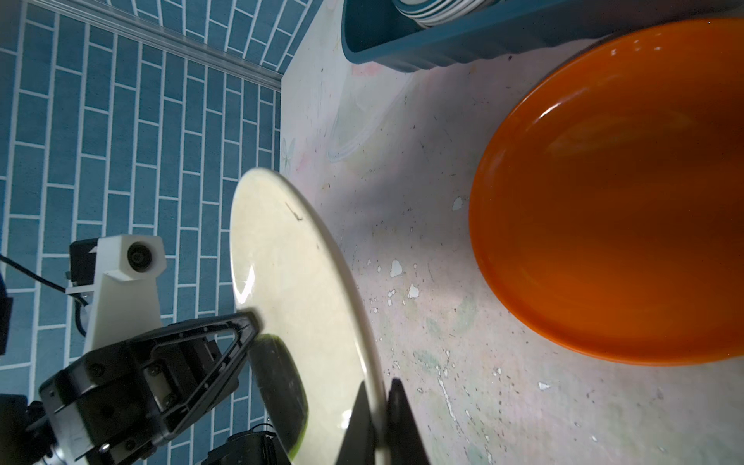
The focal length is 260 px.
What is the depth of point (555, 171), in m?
0.16
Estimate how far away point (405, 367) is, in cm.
27.7
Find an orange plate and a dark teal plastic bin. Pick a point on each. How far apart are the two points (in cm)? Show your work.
Orange plate: pixel (608, 196), depth ~ 14.3 cm
Dark teal plastic bin: pixel (515, 26), depth ~ 13.2 cm
Gap in the image plane ~ 9.6 cm
Depth gap = 14.3 - 13.2 = 1.1 cm
Total distance = sqrt(gap in the image plane**2 + depth gap**2) = sqrt(9.6**2 + 1.1**2) = 9.7 cm
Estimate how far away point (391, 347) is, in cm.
29.8
